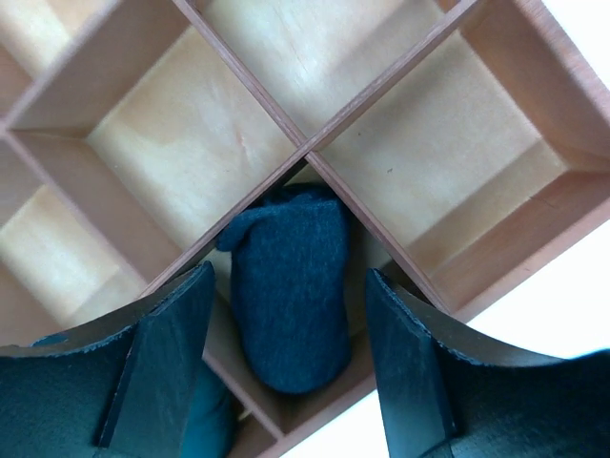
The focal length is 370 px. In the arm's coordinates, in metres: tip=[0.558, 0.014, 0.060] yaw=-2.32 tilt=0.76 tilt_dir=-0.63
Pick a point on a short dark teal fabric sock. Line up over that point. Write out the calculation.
Short dark teal fabric sock: at (289, 242)
Where the gripper would land: (288, 275)
Error right in the picture ~ 0.002 m
Error up in the picture ~ 0.015 m
Picture right, in the arm's axes = (cos(yaw), sin(yaw)) = (cos(-2.32), sin(-2.32)) = (-0.681, -0.732)
Picture up, in the arm's axes = (-sin(yaw), cos(yaw)) = (0.732, -0.681)
Move = error right * picture right + error up * picture up = 0.002 * (-0.681, -0.732) + 0.015 * (0.732, -0.681) = (0.010, -0.012) m
Target = tip + move = (0.558, 0.014) + (0.010, -0.012) = (0.568, 0.002) m
Distance to move = sqrt(0.010**2 + (-0.012)**2) = 0.016 m
Lined up to begin with (within 0.02 m)? 0.016 < 0.02, so yes
